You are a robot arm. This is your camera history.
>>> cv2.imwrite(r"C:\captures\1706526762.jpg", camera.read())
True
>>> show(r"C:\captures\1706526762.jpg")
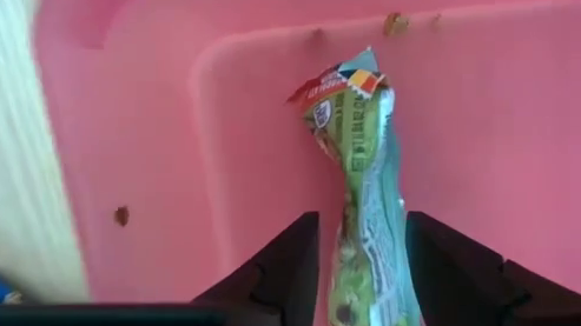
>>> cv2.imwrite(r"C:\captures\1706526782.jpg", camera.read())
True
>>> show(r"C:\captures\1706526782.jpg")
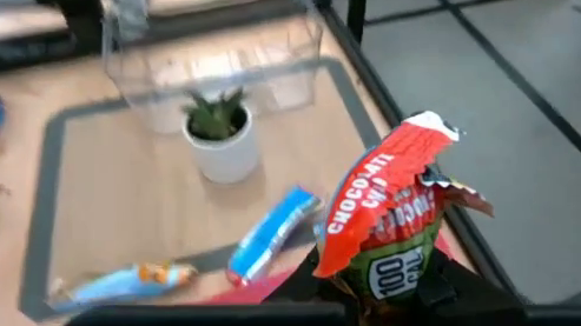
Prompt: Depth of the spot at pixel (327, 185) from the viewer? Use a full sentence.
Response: Seen from the camera, the spot at pixel (327, 185) lies at a depth of 45.3 cm.

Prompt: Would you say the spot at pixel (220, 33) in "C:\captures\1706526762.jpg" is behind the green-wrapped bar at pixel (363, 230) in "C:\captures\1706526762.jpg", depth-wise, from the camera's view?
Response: Yep

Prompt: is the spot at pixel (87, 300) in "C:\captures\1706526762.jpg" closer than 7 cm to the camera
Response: Nope

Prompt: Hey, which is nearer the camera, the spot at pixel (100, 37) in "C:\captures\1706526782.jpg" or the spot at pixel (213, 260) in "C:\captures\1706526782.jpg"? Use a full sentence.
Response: Of the spot at pixel (100, 37) in "C:\captures\1706526782.jpg" and the spot at pixel (213, 260) in "C:\captures\1706526782.jpg", the one in front from the camera's view is the spot at pixel (213, 260) in "C:\captures\1706526782.jpg".

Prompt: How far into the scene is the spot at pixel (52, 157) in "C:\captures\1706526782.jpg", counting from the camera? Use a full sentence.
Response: Looking through the camera, the spot at pixel (52, 157) in "C:\captures\1706526782.jpg" is about 50.6 cm away.

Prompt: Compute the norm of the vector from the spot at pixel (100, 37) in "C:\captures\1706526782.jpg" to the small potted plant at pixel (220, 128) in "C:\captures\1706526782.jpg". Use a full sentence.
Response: The estimated distance from the small potted plant at pixel (220, 128) in "C:\captures\1706526782.jpg" to the spot at pixel (100, 37) in "C:\captures\1706526782.jpg" is 32.6 cm.

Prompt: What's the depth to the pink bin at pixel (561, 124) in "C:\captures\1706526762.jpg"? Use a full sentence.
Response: The z-distance from the camera to the pink bin at pixel (561, 124) in "C:\captures\1706526762.jpg" is 13.4 cm.

